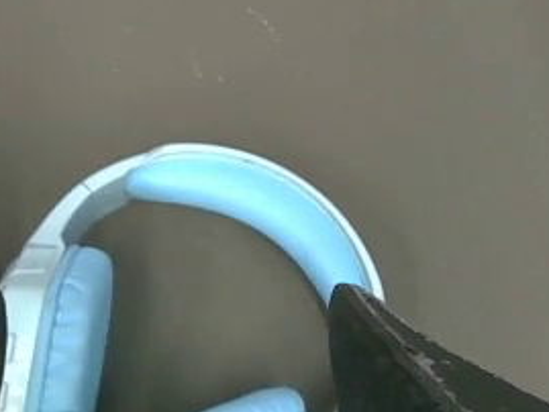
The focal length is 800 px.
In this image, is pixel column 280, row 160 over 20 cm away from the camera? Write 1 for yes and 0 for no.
1
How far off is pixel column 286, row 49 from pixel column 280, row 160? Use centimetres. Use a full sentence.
A string stretched from pixel column 280, row 160 to pixel column 286, row 49 would measure 7.0 cm.
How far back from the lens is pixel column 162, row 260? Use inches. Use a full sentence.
Pixel column 162, row 260 appears at a camera distance of 17.3 in.
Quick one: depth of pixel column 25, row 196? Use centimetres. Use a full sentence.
From where the picture was taken, pixel column 25, row 196 is about 44.8 cm away.
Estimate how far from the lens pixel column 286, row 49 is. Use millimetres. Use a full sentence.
Seen from the camera, pixel column 286, row 49 lies at a depth of 479 mm.
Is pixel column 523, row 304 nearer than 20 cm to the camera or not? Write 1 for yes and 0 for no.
0
